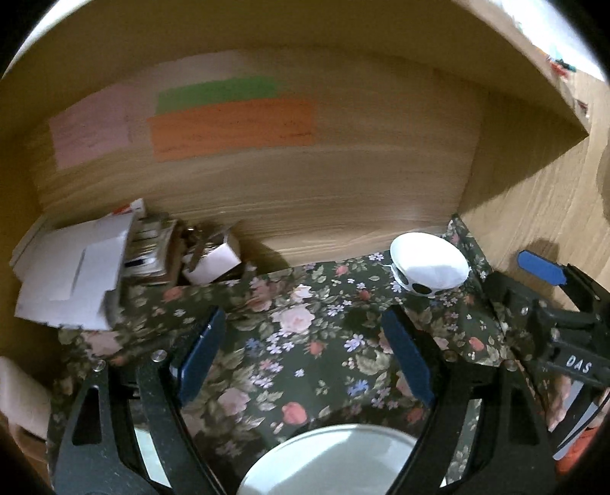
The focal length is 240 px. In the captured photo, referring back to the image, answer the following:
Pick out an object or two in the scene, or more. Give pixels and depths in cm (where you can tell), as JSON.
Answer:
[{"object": "dark floral cloth", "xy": [305, 327], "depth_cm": 28.9}, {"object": "white plate", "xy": [328, 460]}, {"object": "back wall", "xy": [305, 198], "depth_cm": 31.9}, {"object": "small white bowl", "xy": [428, 267], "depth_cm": 37.7}]

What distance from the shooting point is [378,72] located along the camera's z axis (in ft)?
0.74

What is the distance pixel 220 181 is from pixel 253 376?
0.775 ft

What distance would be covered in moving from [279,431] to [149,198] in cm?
31.6

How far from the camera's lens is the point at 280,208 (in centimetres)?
31.8

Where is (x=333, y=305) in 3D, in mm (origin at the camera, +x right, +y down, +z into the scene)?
(40, 85, 322)

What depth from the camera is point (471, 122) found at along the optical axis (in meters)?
0.29

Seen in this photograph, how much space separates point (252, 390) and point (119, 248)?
0.681ft

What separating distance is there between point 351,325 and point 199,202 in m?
0.26

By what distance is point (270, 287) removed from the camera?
307 mm

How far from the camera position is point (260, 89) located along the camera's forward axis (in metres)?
0.22

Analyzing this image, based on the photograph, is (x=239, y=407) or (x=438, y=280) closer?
(x=239, y=407)

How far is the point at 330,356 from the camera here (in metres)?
0.26

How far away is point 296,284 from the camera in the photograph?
1.142 ft

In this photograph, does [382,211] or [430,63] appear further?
[382,211]

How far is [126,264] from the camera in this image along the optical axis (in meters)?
0.20

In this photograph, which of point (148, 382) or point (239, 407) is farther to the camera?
point (239, 407)

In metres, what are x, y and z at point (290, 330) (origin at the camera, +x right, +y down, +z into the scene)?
(-0.017, 0.108, 0.284)
